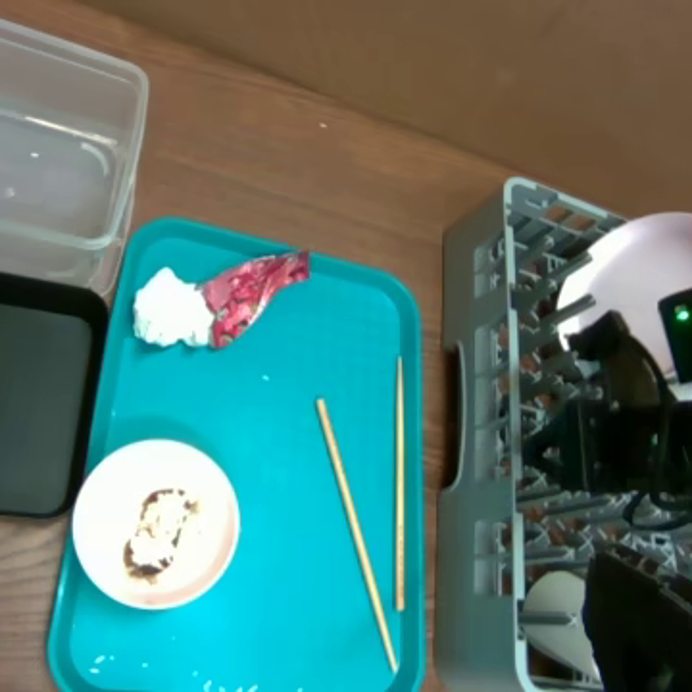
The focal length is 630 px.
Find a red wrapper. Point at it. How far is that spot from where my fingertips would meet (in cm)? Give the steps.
Where the fingertips would meet: pixel (284, 569), depth ≈ 9.5 cm
Red wrapper: pixel (239, 291), depth ≈ 56.0 cm
Ahead = object depth - fingertip depth = 56.0 - 9.5 = 46.5 cm
Right of the fingertips ≈ -4.5 cm
Down from the fingertips ≈ -8.5 cm
Straight-line distance = √(ahead² + right² + down²) = √(46.5² + (-4.5)² + (-8.5)²) = 47.5 cm
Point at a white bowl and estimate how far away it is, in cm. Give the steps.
Pixel: (154, 464)
Edge pixels: (156, 441), (156, 608)
Span in the image = 608 - 441 = 167 px
Real span ≈ 12.2 cm
Distance from the camera = focal length × real span / span in the image = 630 × 12.2 / 167 = 46.0 cm
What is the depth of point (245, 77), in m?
0.706
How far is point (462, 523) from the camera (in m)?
0.544
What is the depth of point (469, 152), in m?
0.796
